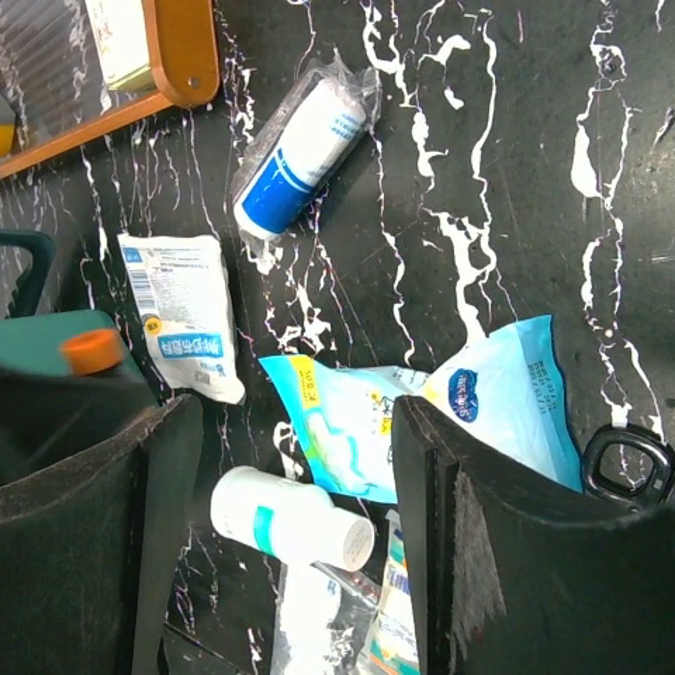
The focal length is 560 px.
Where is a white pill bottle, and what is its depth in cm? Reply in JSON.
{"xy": [288, 519], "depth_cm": 30.0}
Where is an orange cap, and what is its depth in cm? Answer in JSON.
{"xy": [92, 352], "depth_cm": 28.0}
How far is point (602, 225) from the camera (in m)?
0.208
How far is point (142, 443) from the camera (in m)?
0.102
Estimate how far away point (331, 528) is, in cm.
29.0
